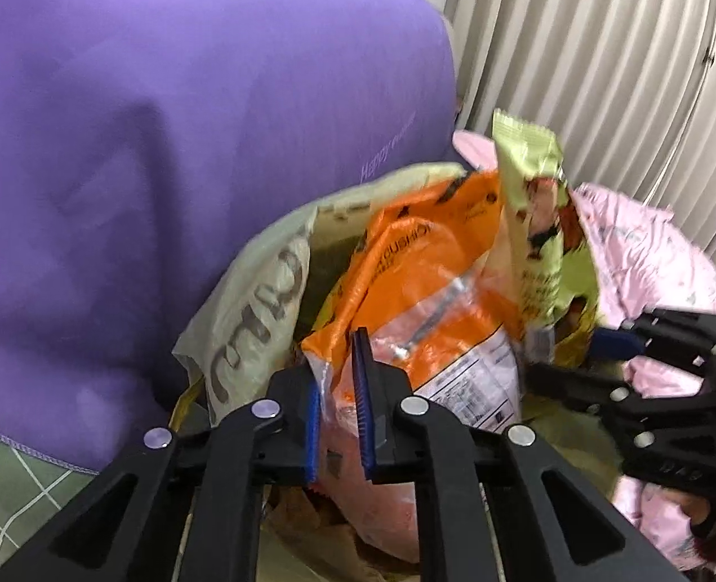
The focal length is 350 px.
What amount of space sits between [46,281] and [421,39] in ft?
2.11

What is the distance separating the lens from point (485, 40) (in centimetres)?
126.2

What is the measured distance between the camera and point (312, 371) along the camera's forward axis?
0.10 meters

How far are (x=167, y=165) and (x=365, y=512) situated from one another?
0.577 ft

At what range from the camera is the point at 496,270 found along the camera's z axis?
0.534 ft

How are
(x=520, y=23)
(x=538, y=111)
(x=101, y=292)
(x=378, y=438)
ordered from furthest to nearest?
(x=538, y=111), (x=520, y=23), (x=101, y=292), (x=378, y=438)

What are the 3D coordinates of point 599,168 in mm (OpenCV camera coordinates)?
(1318, -618, 1456)

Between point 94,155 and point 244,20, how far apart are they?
4.44 inches

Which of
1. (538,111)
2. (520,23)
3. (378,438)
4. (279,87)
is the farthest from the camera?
(538,111)

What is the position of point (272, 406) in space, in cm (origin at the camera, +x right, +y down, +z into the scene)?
(-2.0, 2.8, 7.8)

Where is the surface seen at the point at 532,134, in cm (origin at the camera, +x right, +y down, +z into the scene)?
(8.4, -7.1, 13.8)

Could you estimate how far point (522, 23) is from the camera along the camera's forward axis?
44.52 inches

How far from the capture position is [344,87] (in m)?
0.26

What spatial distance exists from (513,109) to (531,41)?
15.10 inches

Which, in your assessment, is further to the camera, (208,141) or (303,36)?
(303,36)

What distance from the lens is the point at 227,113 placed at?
15.5cm

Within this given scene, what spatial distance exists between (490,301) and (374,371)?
0.09 m

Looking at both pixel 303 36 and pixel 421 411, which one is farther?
pixel 303 36

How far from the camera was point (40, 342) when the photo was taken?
0.14m

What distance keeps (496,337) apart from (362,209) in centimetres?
8.7

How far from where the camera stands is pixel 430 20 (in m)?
0.56

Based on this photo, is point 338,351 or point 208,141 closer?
point 338,351

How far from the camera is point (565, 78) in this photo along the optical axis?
122.6 centimetres
